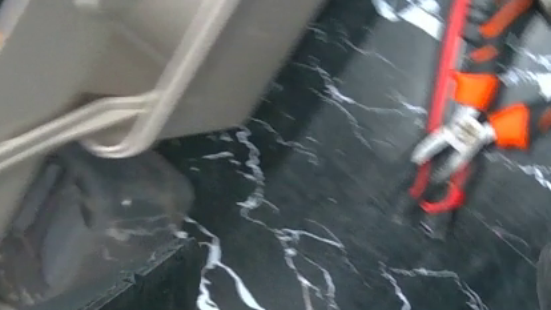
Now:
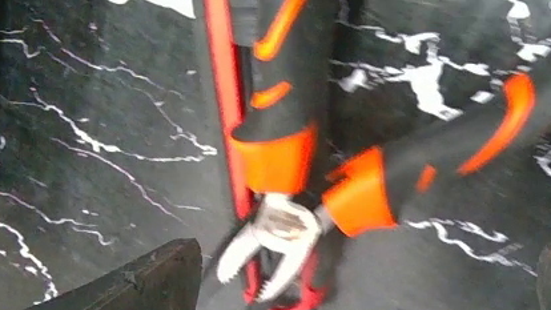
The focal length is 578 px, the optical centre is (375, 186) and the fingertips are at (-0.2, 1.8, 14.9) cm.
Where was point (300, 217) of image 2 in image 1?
[476, 128]
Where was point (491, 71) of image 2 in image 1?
out of view
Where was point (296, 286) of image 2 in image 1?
[450, 186]
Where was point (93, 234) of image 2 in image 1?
[308, 155]
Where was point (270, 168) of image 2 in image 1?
[470, 91]
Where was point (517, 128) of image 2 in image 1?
out of view
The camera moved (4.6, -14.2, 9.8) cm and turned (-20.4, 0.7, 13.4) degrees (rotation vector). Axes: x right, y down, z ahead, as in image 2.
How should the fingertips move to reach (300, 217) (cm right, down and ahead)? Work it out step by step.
In image 1: (476, 128)
Lens distortion: small
Corrected for the turn = (476, 128) rotated by (20.4, -0.7, -13.4) degrees = (436, -120)
Parallax in y = -120 - 217 = -337 px
Pixels from centre = -120 - 186 = -306 px
Depth = (focal length · move down - pixels from centre · move ahead) / parallax = (578 · (-14.2) - (-306) · 9.8) / (-337) = (-8207.6 - (-2998.8)) / (-337) = -5208.8 / (-337) = 15.5 cm
Right of the camera = (x - centre x) · depth / focal length = (300 - 375) · 15.5 / 578 = -2.0 cm
Down from the camera = (y - centre y) · depth / focal length = (217 - 186) · 15.5 / 578 = 0.8 cm
From the fingertips = (right, down, depth) - fingertips = (-2.0, 0.8, 15.5) - (-0.2, 1.8, 14.9) = (-1.8, -1.0, 0.6) cm
Between the fingers? maybe
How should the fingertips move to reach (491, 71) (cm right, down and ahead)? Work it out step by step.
In image 1: out of view, so can't triangulate
Estimated depth ≈ 15.3 cm
Right of the camera = (x - centre x) · depth / focal length = (491 - 375) · 15.3 / 578 = 3.1 cm
Down from the camera = (y - centre y) · depth / focal length = (71 - 186) · 15.3 / 578 = -3.0 cm
From the fingertips = (right, down, depth) - fingertips = (3.1, -3.0, 15.3) - (-0.2, 1.8, 14.9) = (3.3, -4.8, 0.4) cm
Between the fingers? no
